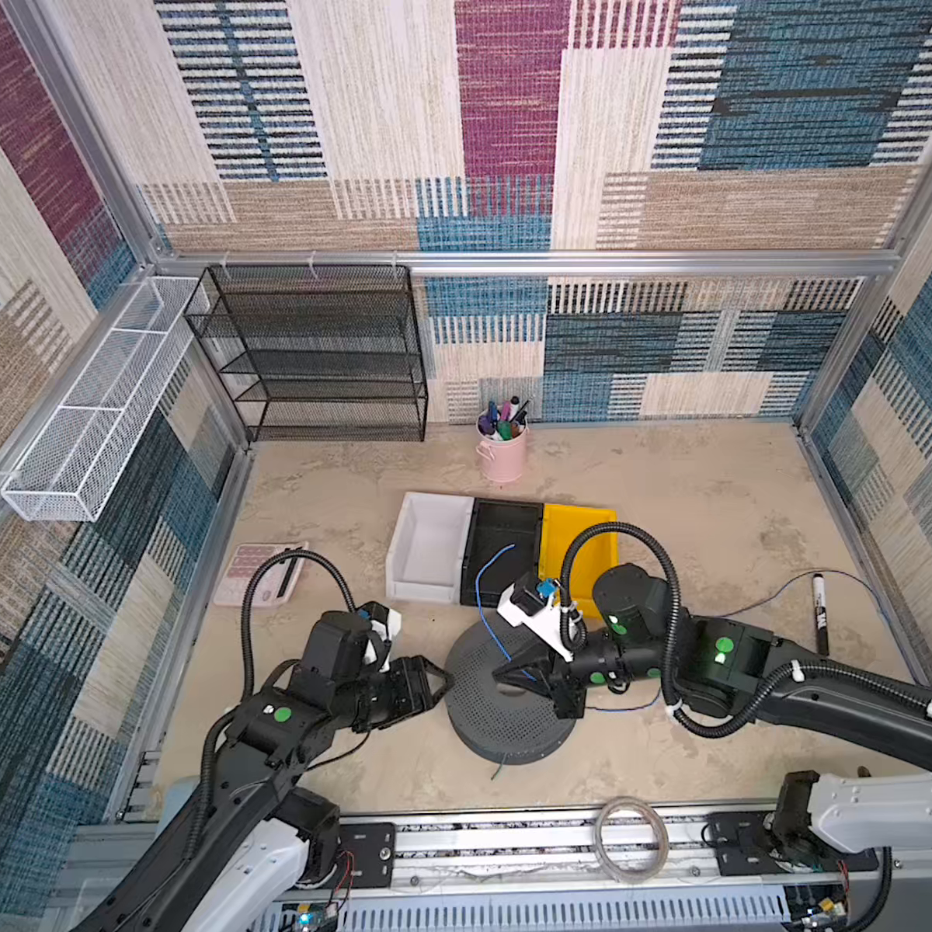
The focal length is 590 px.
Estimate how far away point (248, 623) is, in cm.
66.3
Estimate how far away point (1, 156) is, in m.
0.681
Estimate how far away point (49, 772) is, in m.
0.723
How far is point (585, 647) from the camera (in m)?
0.604
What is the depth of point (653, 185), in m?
0.905
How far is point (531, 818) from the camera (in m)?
0.782
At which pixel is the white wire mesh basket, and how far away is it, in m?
(70, 472), 0.712 m
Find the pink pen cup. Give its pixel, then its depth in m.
(505, 461), 1.104 m
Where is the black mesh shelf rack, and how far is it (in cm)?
(308, 352), 112.8 cm
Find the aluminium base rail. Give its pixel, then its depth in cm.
(658, 872), 72.4 cm
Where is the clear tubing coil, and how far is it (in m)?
(623, 875), 0.710 m
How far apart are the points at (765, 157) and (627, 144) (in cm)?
21.1
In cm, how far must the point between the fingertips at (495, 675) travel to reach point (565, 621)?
12.9
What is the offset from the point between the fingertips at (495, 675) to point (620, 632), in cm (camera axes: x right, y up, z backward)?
11.9, 7.7, 11.2
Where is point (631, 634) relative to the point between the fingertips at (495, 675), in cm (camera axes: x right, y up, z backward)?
12.8, 7.7, 11.8
